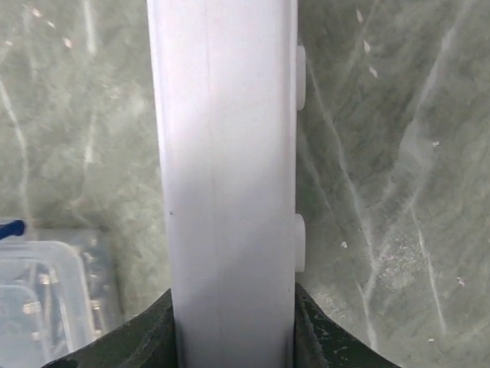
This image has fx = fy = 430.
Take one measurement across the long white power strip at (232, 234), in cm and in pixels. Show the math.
Physical size ≈ 3.4 cm
Endpoints: (168, 240), (303, 229)
Apparent size = sqrt((303 - 168)^2 + (240 - 229)^2) = 135 px
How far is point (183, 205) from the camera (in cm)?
9.8
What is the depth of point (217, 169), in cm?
9.6
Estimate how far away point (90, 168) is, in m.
0.182
